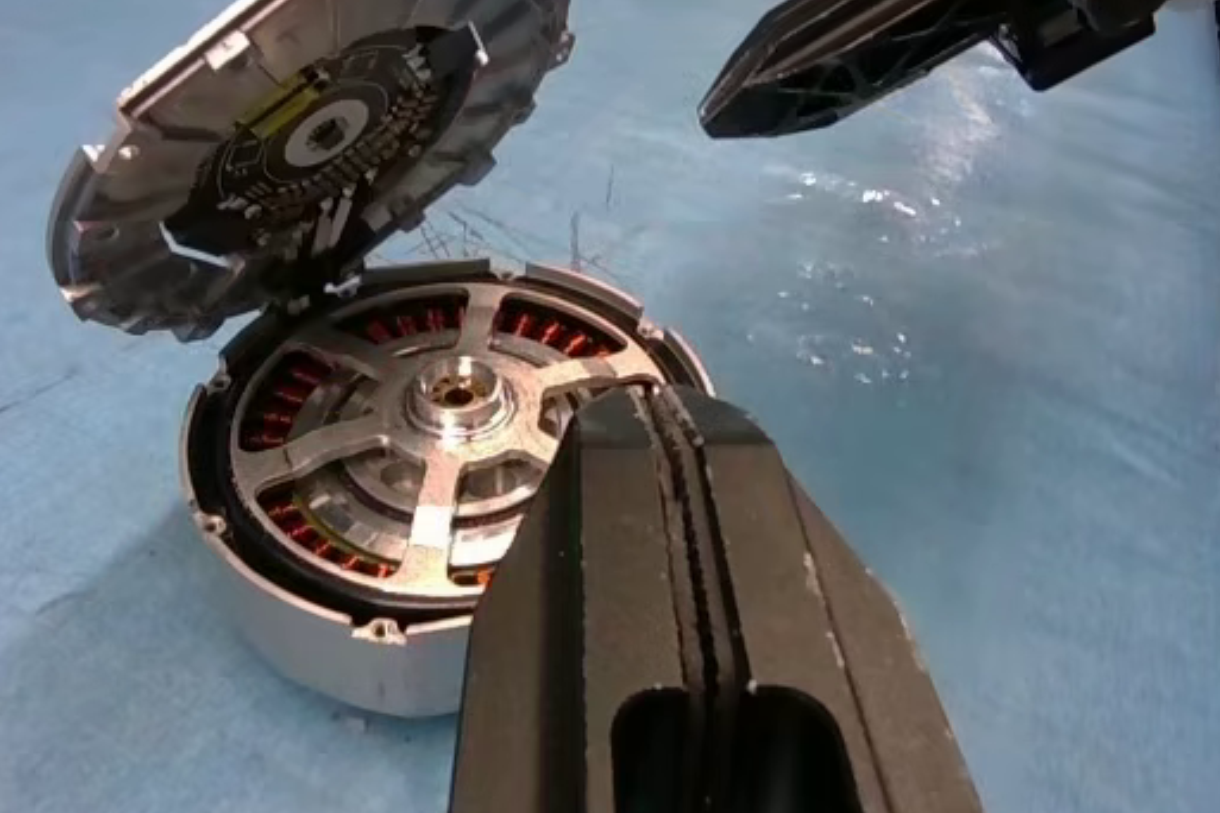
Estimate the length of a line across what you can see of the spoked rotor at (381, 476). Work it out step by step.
Real span ≈ 9.4 cm
Endpoints: (250, 641), (548, 267)
Span in pixels = √((548 − 250)² + (641 − 267)²) = 478 px
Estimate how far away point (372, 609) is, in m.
0.14
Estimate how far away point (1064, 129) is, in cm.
36.5
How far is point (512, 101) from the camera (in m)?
0.18
